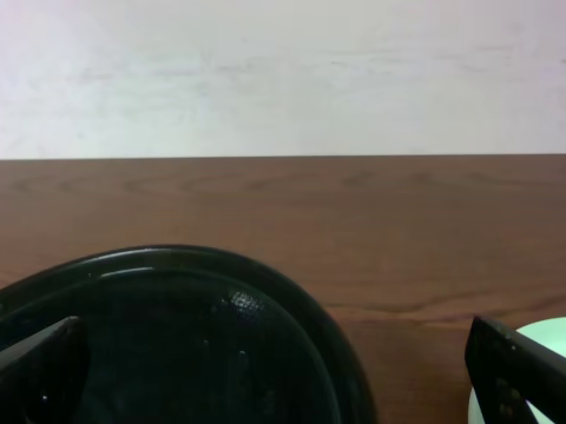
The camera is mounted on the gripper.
Prompt: What is the Euclidean distance between the spot at pixel (388,362) and the spot at pixel (413,47), in cm? Tell me briefly.
Response: Just about 40.5 centimeters.

Prompt: What is the Euclidean distance between the spot at pixel (429,348) and the spot at pixel (99,249), in cm? Tell me briefly.
Response: Just about 35.2 centimeters.

Prompt: What is the Euclidean distance between the spot at pixel (78,328) and the spot at pixel (39,312), in cm? Tell me briefly.
Response: Just about 30.4 centimeters.

Prompt: Let me know the depth of the spot at pixel (99,249). Measure in cm. Tell me briefly.
Response: Somewhere near 42.7 centimeters.

